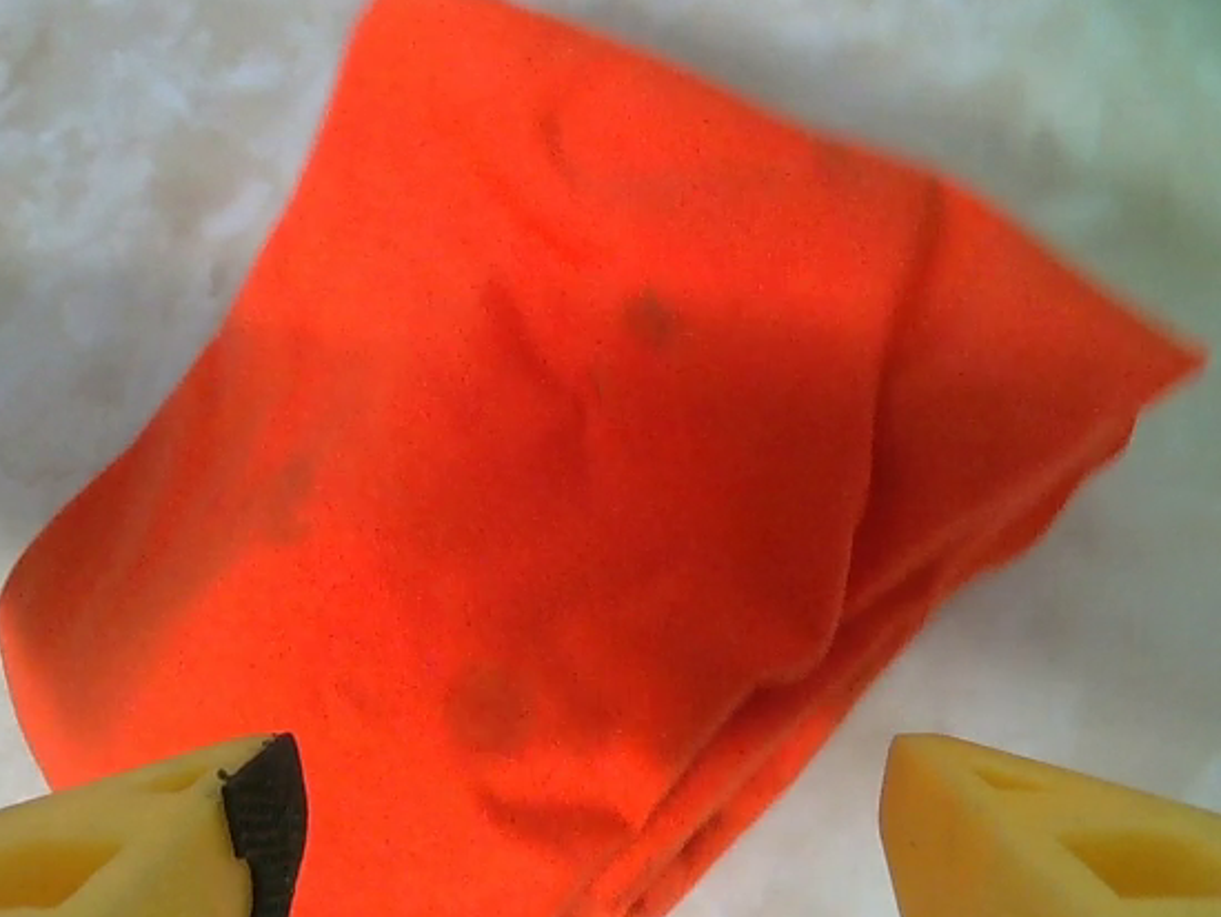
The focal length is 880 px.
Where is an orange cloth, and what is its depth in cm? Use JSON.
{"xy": [613, 405], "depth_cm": 15.6}
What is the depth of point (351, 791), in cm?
15.4
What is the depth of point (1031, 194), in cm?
21.0
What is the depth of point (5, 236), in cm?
30.1
